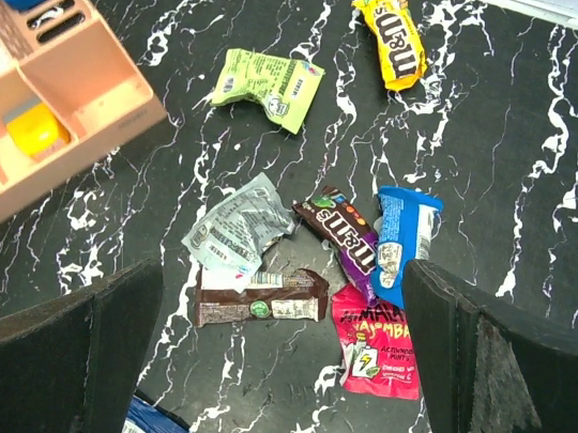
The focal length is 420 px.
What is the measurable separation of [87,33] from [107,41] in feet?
0.07

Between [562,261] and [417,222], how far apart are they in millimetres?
155

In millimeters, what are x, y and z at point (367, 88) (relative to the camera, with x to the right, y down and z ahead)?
(84, -136, 445)

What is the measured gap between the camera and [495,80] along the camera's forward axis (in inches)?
17.35

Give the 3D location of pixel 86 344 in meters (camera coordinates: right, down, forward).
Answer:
(-0.045, 0.029, 0.095)

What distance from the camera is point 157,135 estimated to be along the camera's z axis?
443 mm

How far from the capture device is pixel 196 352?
393mm

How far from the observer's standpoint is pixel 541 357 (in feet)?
0.22

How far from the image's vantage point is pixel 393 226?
368mm

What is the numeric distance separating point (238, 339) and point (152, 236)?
131 millimetres

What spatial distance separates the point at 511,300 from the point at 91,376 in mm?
392

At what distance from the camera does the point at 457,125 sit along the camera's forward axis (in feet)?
1.41

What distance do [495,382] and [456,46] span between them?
0.45 meters

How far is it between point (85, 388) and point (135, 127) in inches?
14.94

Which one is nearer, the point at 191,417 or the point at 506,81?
the point at 191,417

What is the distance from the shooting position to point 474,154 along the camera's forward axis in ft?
1.39

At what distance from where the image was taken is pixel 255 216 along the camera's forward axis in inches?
15.18

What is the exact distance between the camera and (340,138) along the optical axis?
0.43 meters

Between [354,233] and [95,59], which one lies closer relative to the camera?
[354,233]

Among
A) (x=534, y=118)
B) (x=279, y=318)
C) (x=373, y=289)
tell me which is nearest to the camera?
(x=373, y=289)

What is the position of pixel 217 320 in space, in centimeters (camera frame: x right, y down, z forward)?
(-6.5, 9.5, 38.7)

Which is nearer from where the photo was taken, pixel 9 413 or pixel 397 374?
pixel 9 413

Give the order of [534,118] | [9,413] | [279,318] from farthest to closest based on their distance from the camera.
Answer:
[534,118] > [279,318] > [9,413]
